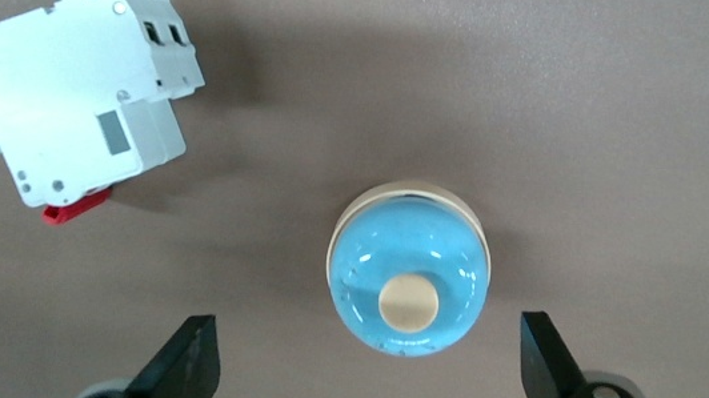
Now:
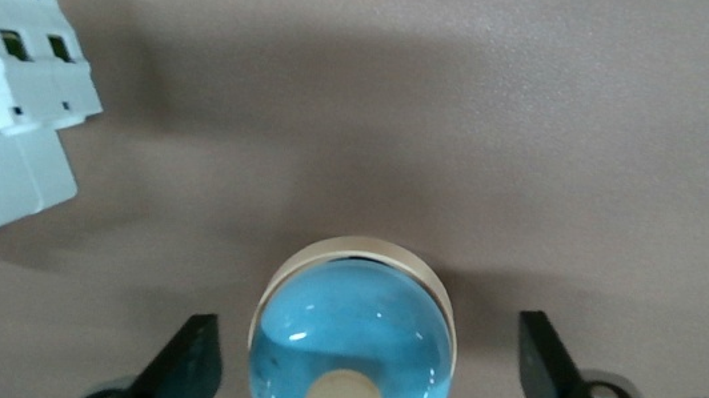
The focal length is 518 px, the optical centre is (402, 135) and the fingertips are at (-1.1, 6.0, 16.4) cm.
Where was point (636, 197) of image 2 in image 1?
[634, 146]
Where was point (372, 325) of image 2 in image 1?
[427, 243]
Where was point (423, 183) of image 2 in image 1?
[461, 136]
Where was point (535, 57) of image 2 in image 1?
[550, 34]
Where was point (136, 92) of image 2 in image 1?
[232, 69]
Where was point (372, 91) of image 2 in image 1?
[419, 63]
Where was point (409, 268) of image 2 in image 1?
[452, 203]
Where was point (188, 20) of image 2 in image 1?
[272, 10]
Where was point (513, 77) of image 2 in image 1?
[533, 50]
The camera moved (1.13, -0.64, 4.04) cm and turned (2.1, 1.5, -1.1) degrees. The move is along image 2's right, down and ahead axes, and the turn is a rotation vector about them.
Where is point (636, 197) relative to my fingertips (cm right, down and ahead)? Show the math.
Same point in image 1: (634, 146)
Lens distortion: small
With the camera's turn undone = (634, 146) rotated by (-2.1, -1.5, 1.1) degrees = (618, 169)
Parallax in y = 169 - 197 = -28 px
Pixels from centre = 169 - 135 = 34 px
Depth = (focal length * move down - pixels from centre * move ahead) / parallax = (518 * (-0.64) - 34 * 4.04) / (-28) = (-331.52 - 137.36) / (-28) = -468.88 / (-28) = 16.7 cm
Right of the camera = (x - centre x) * depth / focal length = (636 - 402) * 16.7 / 518 = 7.5 cm
Down from the camera = (y - centre y) * depth / focal length = (197 - 135) * 16.7 / 518 = 2.0 cm
Offset = (right, down, depth) - fingertips = (7.5, 2.0, 16.7) - (-1.1, 6.0, 16.4) = (8.6, -4.0, 0.3) cm
Would the fingertips close on that exact spot? no
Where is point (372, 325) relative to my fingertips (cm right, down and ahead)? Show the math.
Same point in image 1: (427, 243)
Lens distortion: small
With the camera's turn undone = (427, 243) rotated by (-2.1, -1.5, 1.1) degrees = (411, 263)
Parallax in y = 263 - 325 = -62 px
Pixels from centre = 263 - 135 = 128 px
Depth = (focal length * move down - pixels from centre * move ahead) / parallax = (518 * (-0.64) - 128 * 4.04) / (-62) = (-331.52 - 517.12) / (-62) = -848.64 / (-62) = 13.7 cm
Right of the camera = (x - centre x) * depth / focal length = (372 - 402) * 13.7 / 518 = -0.8 cm
Down from the camera = (y - centre y) * depth / focal length = (325 - 135) * 13.7 / 518 = 5.0 cm
Offset = (right, down, depth) - fingertips = (-0.8, 5.0, 13.7) - (-1.1, 6.0, 16.4) = (0.3, -1.0, -2.7) cm
Would the fingertips close on that exact spot? maybe
